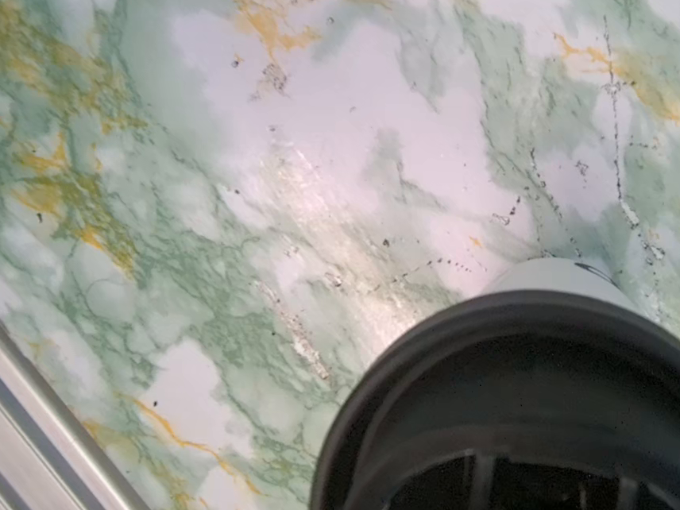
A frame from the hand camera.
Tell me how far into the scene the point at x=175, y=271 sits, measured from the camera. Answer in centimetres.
24.1 cm or so.

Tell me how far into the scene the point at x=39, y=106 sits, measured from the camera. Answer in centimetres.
24.7 cm or so.

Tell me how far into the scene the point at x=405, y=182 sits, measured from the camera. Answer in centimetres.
20.1 cm or so.

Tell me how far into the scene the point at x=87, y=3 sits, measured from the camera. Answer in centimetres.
23.2 cm or so.

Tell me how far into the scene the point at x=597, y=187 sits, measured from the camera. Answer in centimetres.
17.5 cm or so.

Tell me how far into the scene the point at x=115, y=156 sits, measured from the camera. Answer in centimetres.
24.0 cm or so.

